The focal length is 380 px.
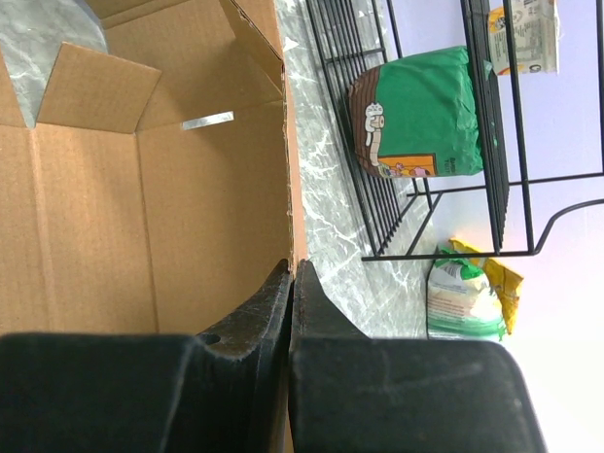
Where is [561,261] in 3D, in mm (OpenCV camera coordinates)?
(424, 57, 614)

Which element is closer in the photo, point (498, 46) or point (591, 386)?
point (498, 46)

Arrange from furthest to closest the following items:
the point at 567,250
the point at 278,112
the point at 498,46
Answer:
the point at 567,250
the point at 498,46
the point at 278,112

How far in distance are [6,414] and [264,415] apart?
41 millimetres

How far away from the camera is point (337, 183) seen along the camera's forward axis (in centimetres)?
39.2

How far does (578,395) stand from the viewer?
60.8cm

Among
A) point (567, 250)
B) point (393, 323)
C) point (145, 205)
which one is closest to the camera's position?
point (145, 205)

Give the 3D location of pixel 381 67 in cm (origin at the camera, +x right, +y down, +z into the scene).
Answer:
(7.9, -15.7, 37.4)

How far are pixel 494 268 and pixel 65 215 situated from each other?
59.5 cm

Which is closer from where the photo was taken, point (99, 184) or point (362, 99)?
point (99, 184)

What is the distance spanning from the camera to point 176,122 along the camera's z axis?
0.186 metres

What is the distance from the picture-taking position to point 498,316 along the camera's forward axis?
1.873 feet

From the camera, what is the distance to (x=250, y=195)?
7.00 inches

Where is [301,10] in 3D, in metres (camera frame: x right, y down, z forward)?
(-0.001, -0.201, 0.351)

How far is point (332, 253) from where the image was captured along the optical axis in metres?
0.373

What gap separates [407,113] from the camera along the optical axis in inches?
13.97

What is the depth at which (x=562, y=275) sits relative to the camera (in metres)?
0.625

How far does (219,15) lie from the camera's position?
16.6cm

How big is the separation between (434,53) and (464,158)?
0.338ft

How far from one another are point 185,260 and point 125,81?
0.087 meters

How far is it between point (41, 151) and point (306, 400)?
0.175 m

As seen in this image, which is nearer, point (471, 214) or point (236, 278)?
point (236, 278)

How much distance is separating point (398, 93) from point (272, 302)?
1.024 ft
